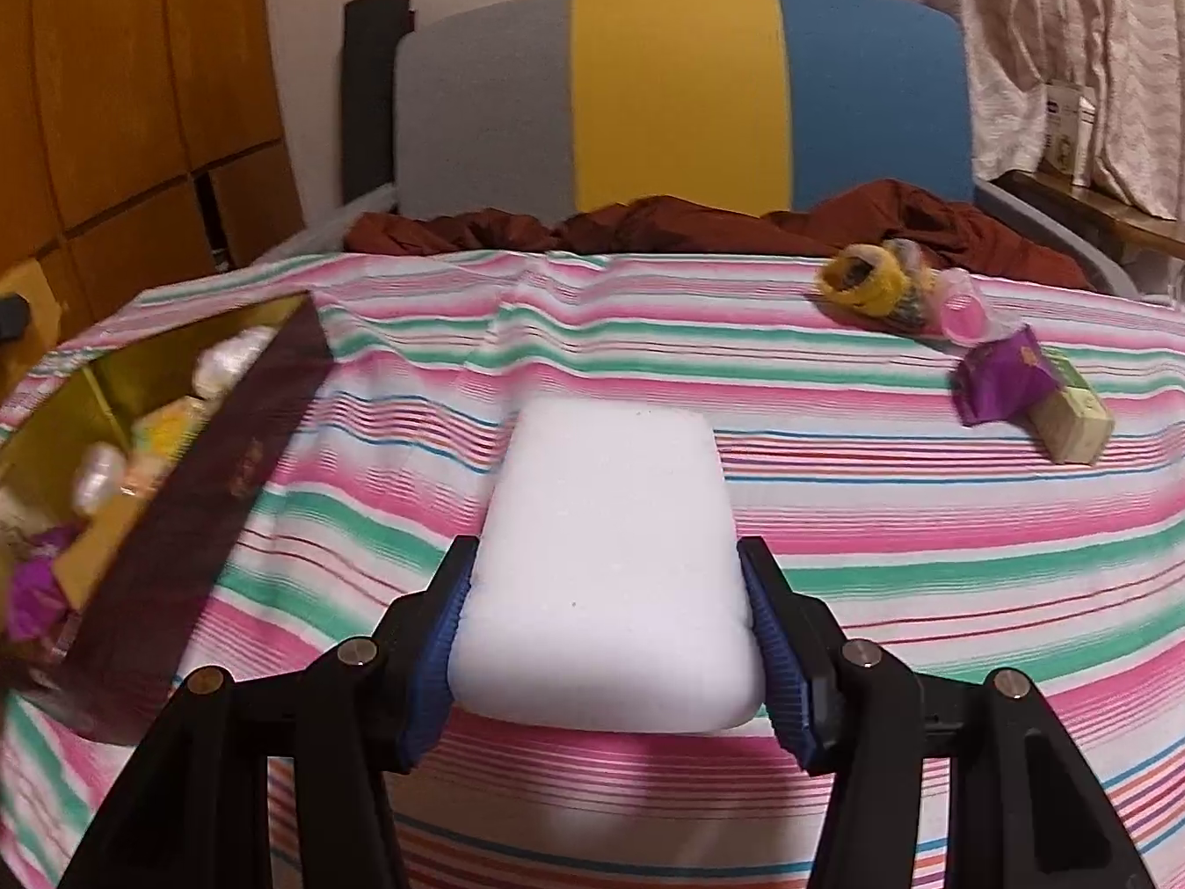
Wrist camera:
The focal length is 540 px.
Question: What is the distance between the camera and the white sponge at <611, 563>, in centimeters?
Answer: 10.3 cm

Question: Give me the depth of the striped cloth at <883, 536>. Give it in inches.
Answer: 7.1 in

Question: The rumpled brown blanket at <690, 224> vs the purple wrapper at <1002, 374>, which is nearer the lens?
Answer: The purple wrapper

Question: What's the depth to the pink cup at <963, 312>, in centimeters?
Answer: 27.1 cm

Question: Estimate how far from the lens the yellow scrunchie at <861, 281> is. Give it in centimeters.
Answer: 30.2 cm

